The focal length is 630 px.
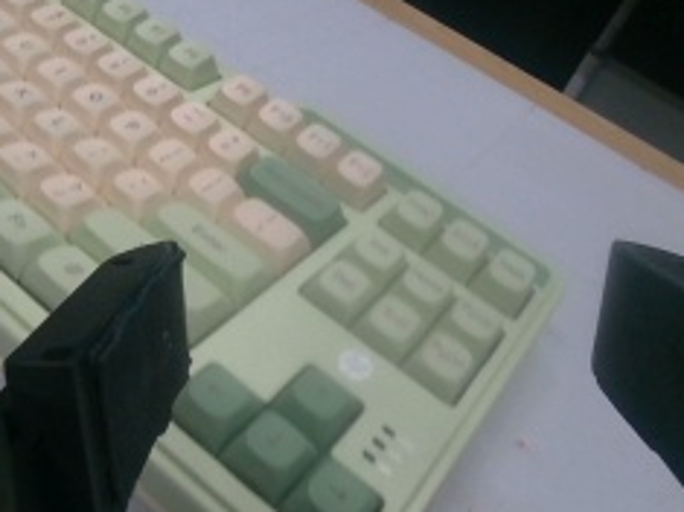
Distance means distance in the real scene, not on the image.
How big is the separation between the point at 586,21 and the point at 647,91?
0.228m

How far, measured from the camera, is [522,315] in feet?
0.695

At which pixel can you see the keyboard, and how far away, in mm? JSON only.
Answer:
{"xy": [18, 135], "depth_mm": 198}

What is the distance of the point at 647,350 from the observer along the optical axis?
0.285 feet

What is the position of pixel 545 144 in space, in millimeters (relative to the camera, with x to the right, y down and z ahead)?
(123, -67, 380)

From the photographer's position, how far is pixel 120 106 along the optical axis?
221 mm

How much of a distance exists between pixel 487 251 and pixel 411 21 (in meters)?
0.337

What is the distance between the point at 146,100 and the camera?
0.224 metres

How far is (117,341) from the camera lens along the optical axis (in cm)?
7.1

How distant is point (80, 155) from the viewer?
19.7 cm

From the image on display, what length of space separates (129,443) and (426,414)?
113 millimetres

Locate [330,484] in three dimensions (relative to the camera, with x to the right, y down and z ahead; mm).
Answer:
(-3, 53, 146)

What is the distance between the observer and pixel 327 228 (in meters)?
0.209

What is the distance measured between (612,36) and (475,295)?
5.061ft

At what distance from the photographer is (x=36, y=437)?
2.59 inches

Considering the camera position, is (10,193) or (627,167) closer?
(10,193)

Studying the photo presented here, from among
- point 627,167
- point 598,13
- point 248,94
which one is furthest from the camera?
point 598,13

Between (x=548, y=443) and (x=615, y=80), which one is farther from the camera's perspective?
(x=615, y=80)

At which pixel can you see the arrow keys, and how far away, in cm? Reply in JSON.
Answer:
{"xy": [286, 446], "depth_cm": 14.8}
